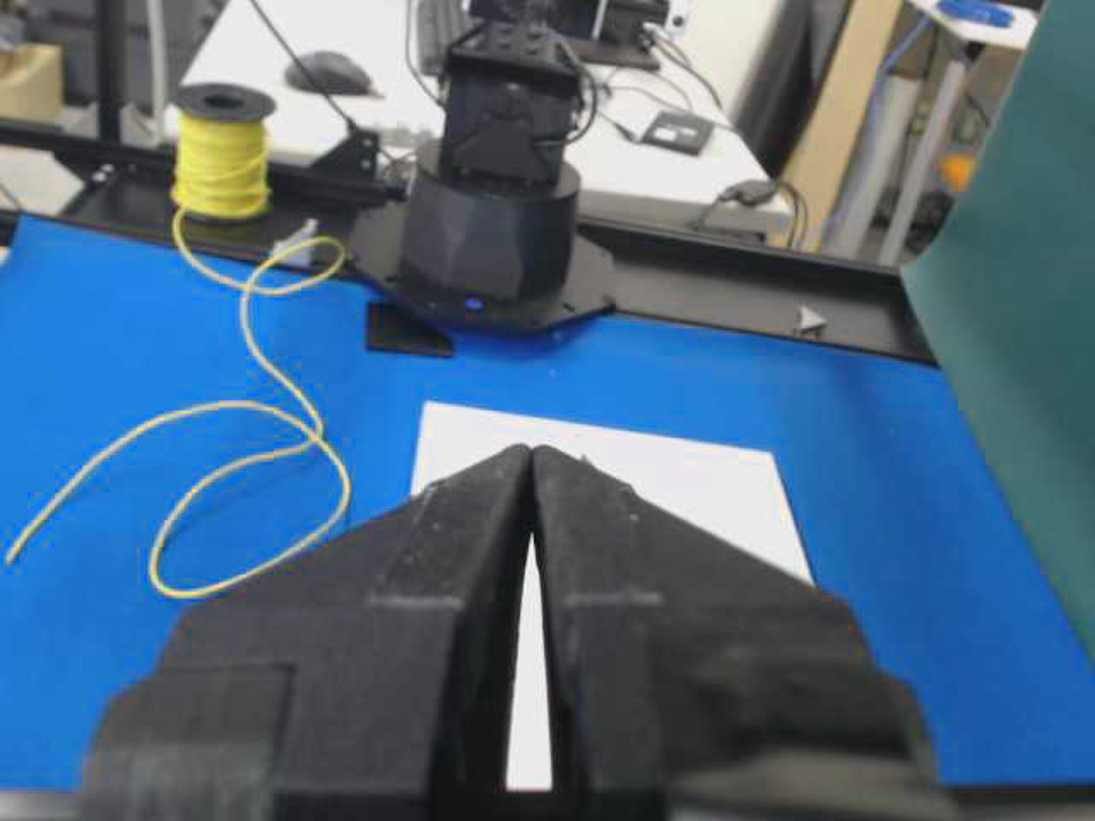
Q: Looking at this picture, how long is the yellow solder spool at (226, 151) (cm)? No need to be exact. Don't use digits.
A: ten centimetres
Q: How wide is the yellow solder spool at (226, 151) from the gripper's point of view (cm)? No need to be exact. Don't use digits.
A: six centimetres
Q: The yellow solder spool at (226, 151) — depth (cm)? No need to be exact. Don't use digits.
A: seventy-nine centimetres
